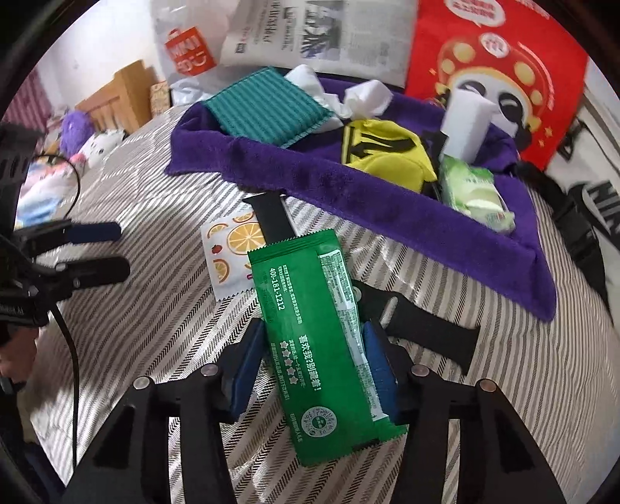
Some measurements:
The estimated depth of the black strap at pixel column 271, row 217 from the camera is 0.162 m.
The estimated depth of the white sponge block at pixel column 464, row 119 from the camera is 0.149 m.
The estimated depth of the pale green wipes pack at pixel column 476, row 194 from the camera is 0.135 m.
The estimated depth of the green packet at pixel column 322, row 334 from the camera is 0.113 m.
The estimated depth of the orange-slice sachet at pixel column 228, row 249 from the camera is 0.149 m.
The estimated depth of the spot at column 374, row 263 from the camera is 0.145 m.
